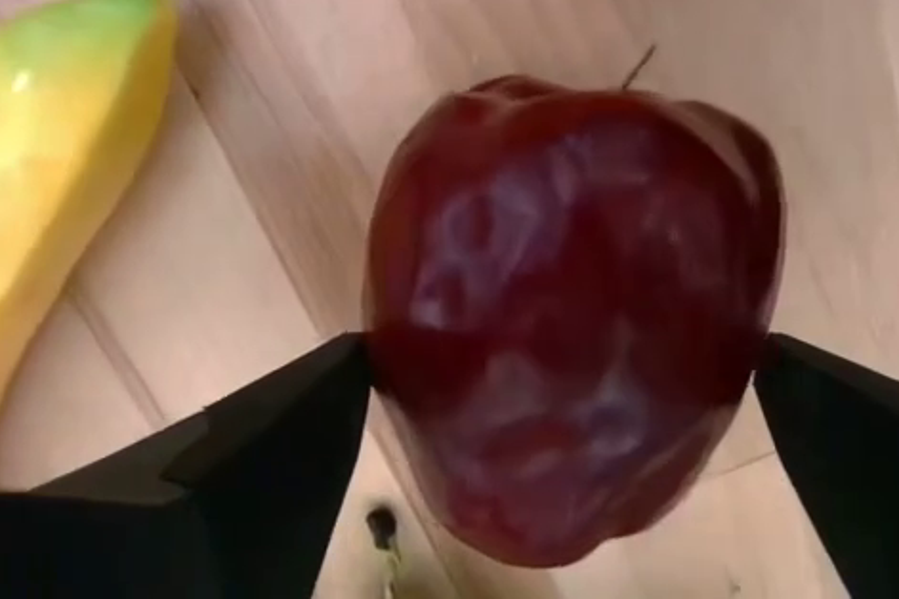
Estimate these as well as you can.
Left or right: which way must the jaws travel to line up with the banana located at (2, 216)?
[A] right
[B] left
B
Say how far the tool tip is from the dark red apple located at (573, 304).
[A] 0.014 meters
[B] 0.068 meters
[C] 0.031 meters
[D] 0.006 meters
C
